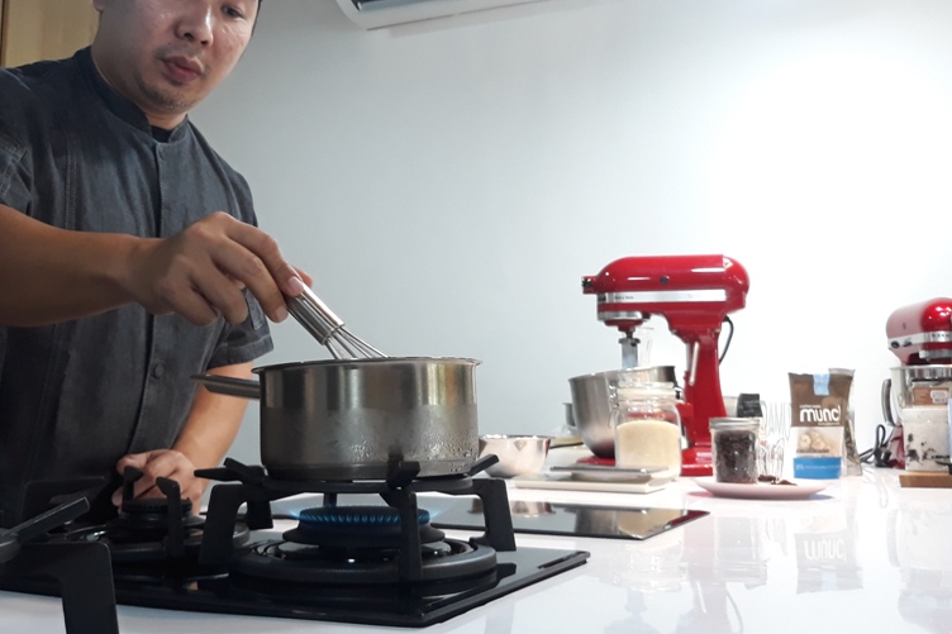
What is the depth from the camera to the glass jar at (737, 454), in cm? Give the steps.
Edges: (734, 417), (734, 483)
Physical size across the view ≈ 9.3 cm
Size in pixels = 483 − 417 = 66 px
Focal length ≈ 1010 px
Depth = focal length × physical size / size in pixels = 1010 × 9.3 / 66 = 142.3 cm
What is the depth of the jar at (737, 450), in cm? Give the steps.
Edges: (734, 417), (734, 483)
Physical size across the view ≈ 9.3 cm
Size in pixels = 483 − 417 = 66 px
Depth = focal length × physical size / size in pixels = 1010 × 9.3 / 66 = 142.3 cm
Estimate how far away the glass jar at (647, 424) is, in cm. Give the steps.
Edges: (651, 382), (651, 471)
Physical size across the view ≈ 15.6 cm
Size in pixels = 471 − 382 = 89 px
Depth = focal length × physical size / size in pixels = 1010 × 15.6 / 89 = 177.0 cm
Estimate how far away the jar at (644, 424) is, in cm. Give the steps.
Edges: (656, 382), (656, 473)
Physical size across the view ≈ 15.9 cm
Size in pixels = 473 − 382 = 91 px
Depth = focal length × physical size / size in pixels = 1010 × 15.9 / 91 = 176.5 cm
